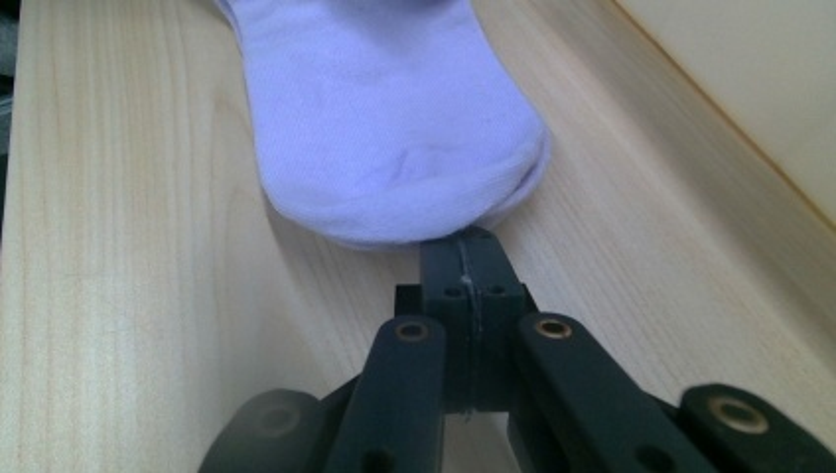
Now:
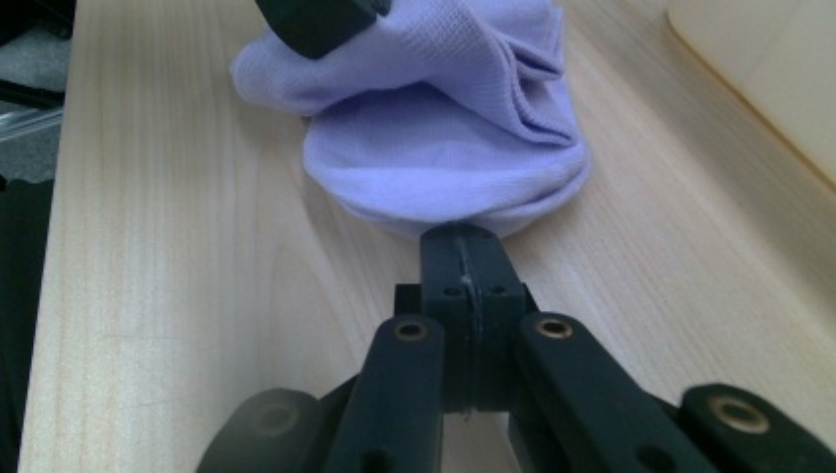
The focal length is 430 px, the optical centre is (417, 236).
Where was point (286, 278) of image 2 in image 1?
[240, 217]
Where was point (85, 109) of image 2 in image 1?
[38, 69]
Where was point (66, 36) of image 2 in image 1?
[17, 17]
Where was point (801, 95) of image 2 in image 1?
[702, 39]
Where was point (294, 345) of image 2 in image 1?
[248, 275]
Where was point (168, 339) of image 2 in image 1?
[129, 275]
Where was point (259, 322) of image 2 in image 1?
[215, 256]
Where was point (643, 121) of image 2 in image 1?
[572, 69]
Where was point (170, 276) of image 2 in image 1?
[129, 220]
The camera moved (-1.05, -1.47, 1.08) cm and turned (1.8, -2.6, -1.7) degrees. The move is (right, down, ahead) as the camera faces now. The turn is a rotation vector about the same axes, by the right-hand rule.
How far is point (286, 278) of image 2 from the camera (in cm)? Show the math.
Match in image 1: (240, 217)
Lens distortion: small
Corrected for the turn = (240, 217) rotated by (-1.8, 2.6, 1.7) degrees = (263, 226)
Shift in y = 226 - 278 = -52 px
Pixels from centre = 226 - 236 = -10 px
Depth = (focal length * move down - pixels from centre * move ahead) / shift = (430 * (-1.47) - (-10) * 1.08) / (-52) = (-632.1 - (-10.8)) / (-52) = -621.3 / (-52) = 11.9 cm
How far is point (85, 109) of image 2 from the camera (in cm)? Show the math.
Match in image 1: (38, 69)
Lens distortion: small
Corrected for the turn = (38, 69) rotated by (-1.8, 2.6, 1.7) degrees = (80, 80)
Shift in y = 80 - 109 = -29 px
Pixels from centre = 80 - 236 = -156 px
Depth = (focal length * move down - pixels from centre * move ahead) / shift = (430 * (-1.47) - (-156) * 1.08) / (-29) = (-632.1 - (-168.48)) / (-29) = -463.62 / (-29) = 16.0 cm
